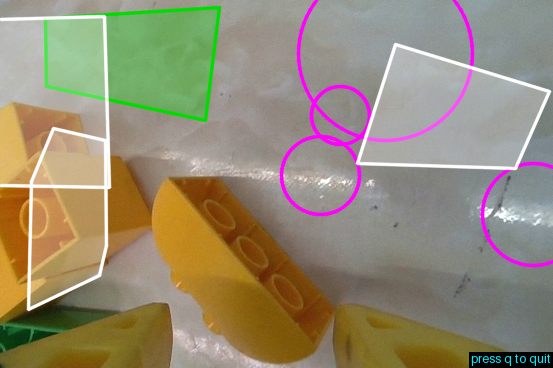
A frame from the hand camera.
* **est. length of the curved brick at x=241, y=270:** 6.2cm
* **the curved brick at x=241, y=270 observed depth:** 11.0cm
